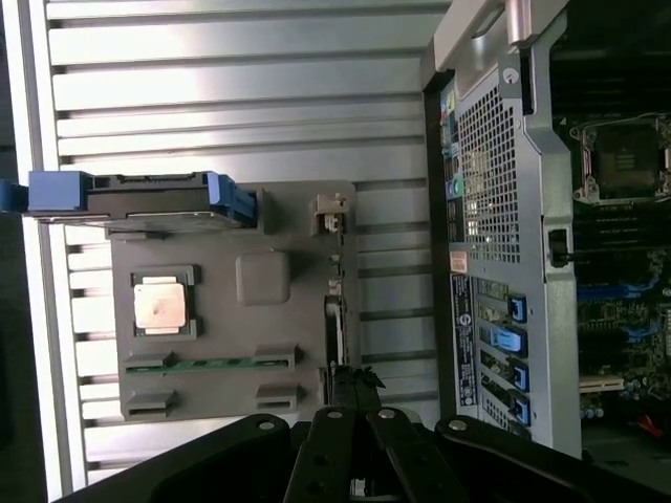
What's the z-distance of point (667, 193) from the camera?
36.7 cm

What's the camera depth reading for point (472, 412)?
36.7 cm

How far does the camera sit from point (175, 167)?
37.1 cm

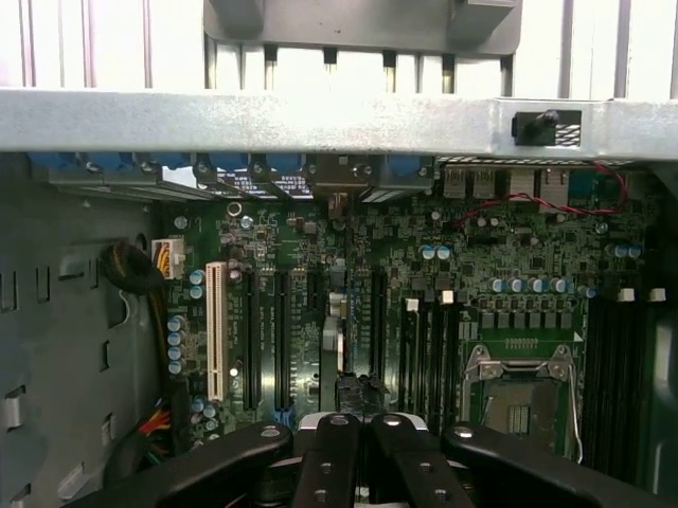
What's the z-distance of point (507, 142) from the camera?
11.6 cm

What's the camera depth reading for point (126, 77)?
27.7 cm

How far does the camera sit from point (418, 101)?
11.3 cm

